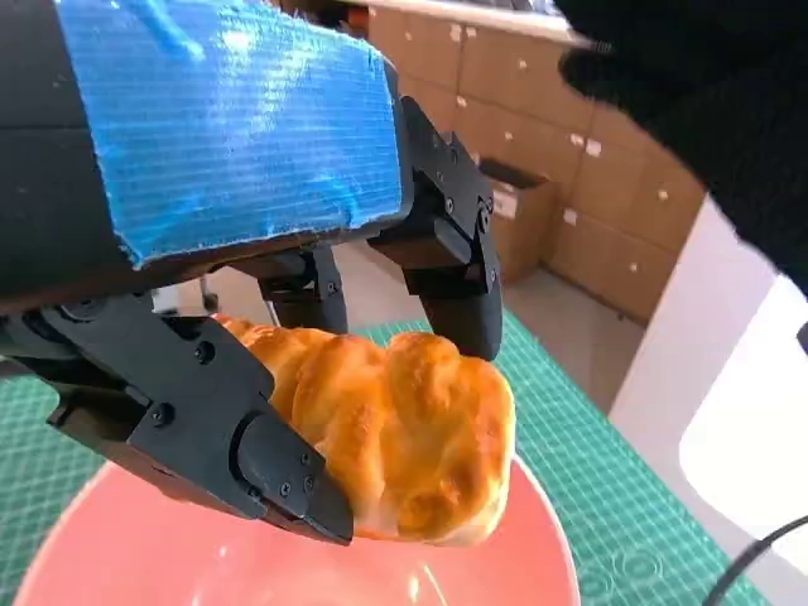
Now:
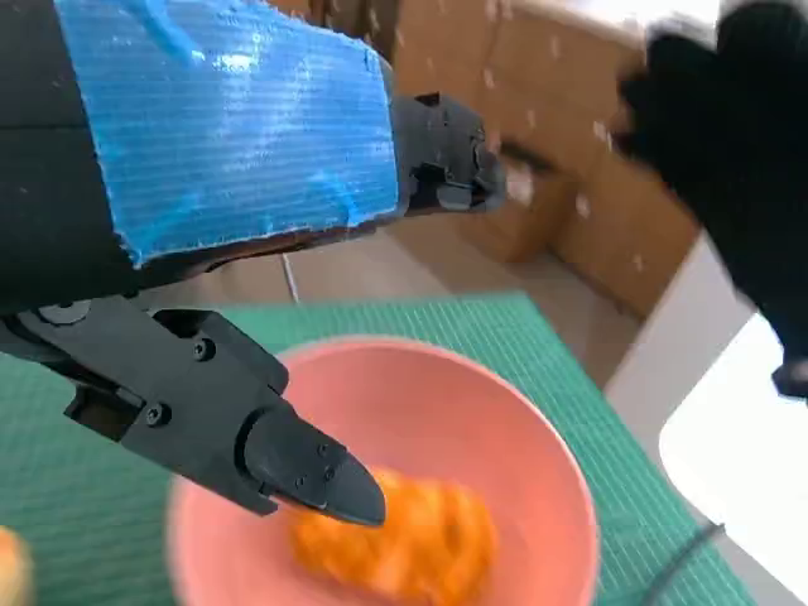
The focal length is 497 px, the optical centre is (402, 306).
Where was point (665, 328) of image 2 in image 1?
[668, 331]
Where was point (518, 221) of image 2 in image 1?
[507, 238]
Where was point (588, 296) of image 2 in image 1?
[587, 306]
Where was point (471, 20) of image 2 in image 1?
[439, 47]
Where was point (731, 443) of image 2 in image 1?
[754, 447]
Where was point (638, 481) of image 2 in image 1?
[649, 508]
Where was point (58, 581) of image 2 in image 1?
out of view
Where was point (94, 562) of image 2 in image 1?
out of view
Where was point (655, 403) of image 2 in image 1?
[668, 411]
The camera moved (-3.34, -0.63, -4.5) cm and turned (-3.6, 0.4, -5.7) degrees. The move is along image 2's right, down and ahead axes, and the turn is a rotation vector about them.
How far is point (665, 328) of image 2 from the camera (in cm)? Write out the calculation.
Same point in image 1: (668, 331)
Lens distortion: small
Without the rotation = (668, 331) rotated by (3.6, -0.4, 5.7) degrees = (661, 326)
Shift in x = 661 - 665 = -4 px, too small to triangulate
Depth by eye ≈ 98.9 cm
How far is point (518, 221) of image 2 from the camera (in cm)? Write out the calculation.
Same point in image 1: (507, 238)
Lens distortion: small
Without the rotation = (507, 238) rotated by (3.6, -0.4, 5.7) degrees = (512, 217)
Shift in x = 512 - 518 = -6 px, too small to triangulate
Depth by eye ≈ 184.0 cm
